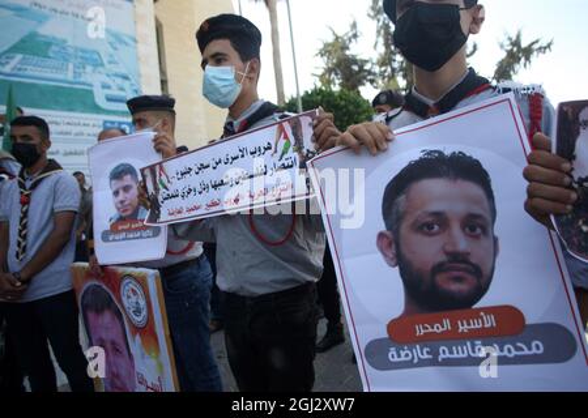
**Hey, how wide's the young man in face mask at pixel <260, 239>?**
0.40 meters

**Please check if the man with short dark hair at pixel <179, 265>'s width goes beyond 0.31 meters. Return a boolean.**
true

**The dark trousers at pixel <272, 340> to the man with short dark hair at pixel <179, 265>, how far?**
0.65 meters

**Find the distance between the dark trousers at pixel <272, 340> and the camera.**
1.69 meters

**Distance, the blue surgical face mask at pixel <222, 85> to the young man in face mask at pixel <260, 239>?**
0.48 meters

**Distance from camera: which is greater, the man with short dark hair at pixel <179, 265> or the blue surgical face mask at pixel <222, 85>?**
the man with short dark hair

